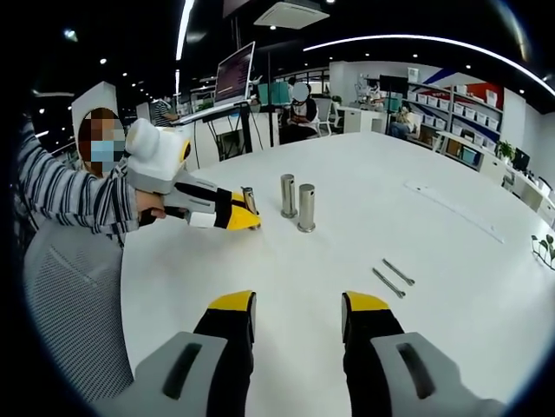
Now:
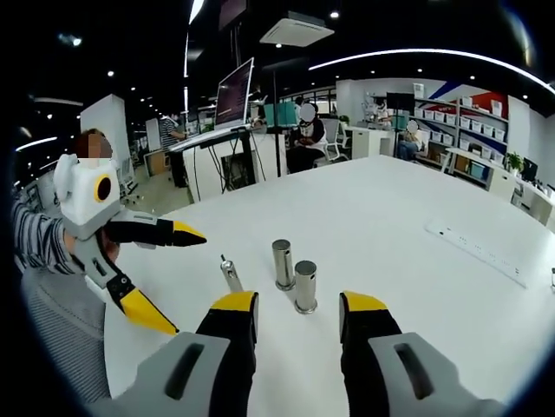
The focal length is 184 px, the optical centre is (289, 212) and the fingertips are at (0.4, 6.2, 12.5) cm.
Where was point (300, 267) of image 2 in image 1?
[302, 187]
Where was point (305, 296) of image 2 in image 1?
[306, 215]
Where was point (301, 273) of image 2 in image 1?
[302, 190]
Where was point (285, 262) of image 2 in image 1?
[290, 192]
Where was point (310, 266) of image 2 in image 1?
[310, 186]
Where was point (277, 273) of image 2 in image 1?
[283, 205]
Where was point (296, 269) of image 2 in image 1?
[299, 192]
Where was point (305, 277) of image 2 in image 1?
[306, 193]
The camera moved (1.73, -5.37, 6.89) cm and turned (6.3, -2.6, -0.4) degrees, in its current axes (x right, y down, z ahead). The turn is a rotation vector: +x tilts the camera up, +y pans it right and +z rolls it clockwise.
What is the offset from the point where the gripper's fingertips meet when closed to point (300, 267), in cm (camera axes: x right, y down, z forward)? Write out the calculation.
Match in image 1: (302, 187)
Lens distortion: small
Without the rotation = (302, 187) rotated by (-6.3, 2.6, 0.4) degrees = (310, 207)
Parallax in y = 207 - 267 = -60 px
Pixels from centre = 207 - 212 = -5 px
Depth = (focal length * move down - pixels from centre * move ahead) / parallax = (184 * (-5.37) - (-5) * 6.89) / (-60) = (-988.08 - (-34.45)) / (-60) = -953.63 / (-60) = 15.9 cm
Right of the camera: about 1.1 cm
Down from the camera: about 4.9 cm
Offset = (right, down, depth) - fingertips = (1.1, 4.9, 15.9) - (0.4, 6.2, 12.5) = (0.7, -1.3, 3.4) cm
Is that point where the fingertips would close? no
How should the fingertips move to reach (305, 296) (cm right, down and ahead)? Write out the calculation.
Match in image 1: (306, 215)
Lens distortion: too large to triangulate
Depth by eye: about 16.5 cm
Right of the camera: about 1.6 cm
Down from the camera: about 8.2 cm
Offset = (right, down, depth) - fingertips = (1.6, 8.2, 16.5) - (0.4, 6.2, 12.5) = (1.2, 2.0, 4.0) cm
Is that point where the fingertips would close? no
